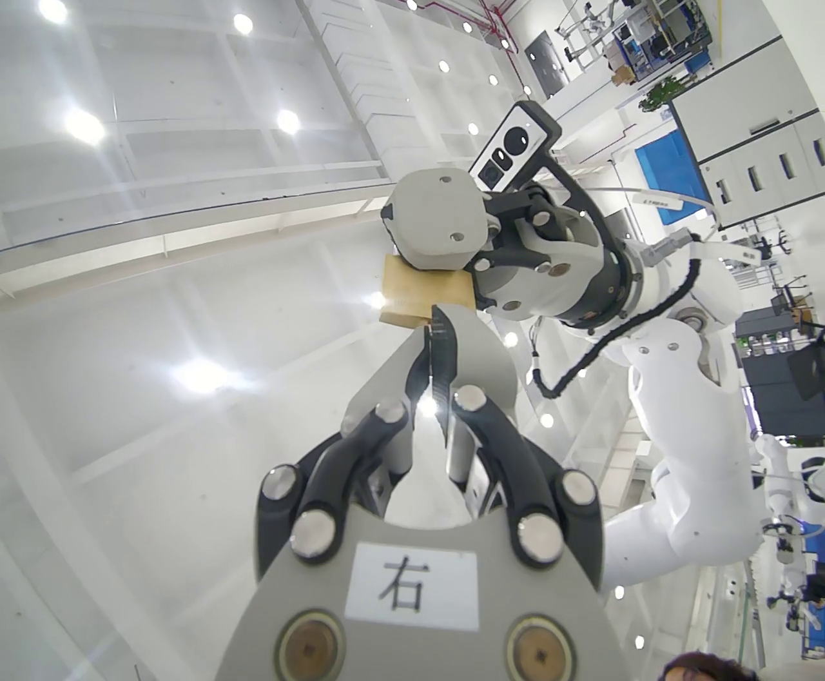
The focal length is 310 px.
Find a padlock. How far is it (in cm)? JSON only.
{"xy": [413, 294], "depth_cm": 14.5}
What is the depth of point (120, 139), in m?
2.00
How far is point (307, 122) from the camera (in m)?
3.00
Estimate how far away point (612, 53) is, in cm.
380.4
